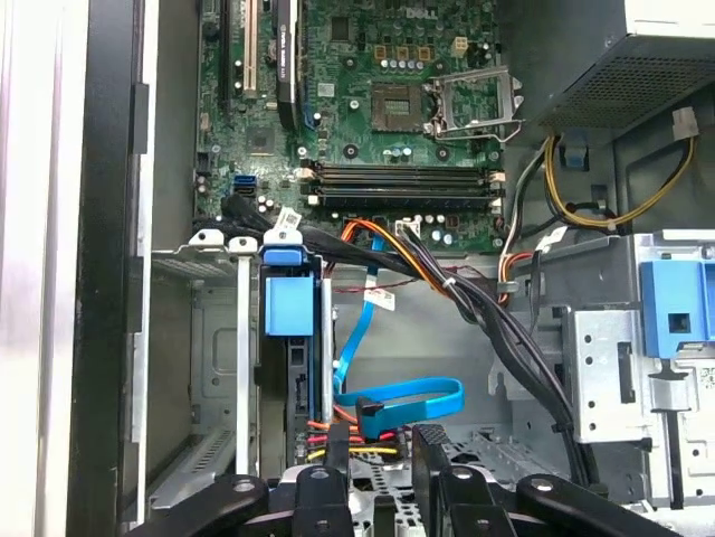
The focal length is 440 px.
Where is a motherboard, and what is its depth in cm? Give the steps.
Location: (339, 106)
Edges: (198, 126), (469, 126)
Size in the image = 469 - 198 = 271 px
Actual size ~ 21.7 cm
Depth = focal length * actual size / size in the image = 440 * 21.7 / 271 = 35.2 cm
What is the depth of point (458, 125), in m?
0.362
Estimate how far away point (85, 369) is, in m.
0.174
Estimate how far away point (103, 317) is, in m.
0.176
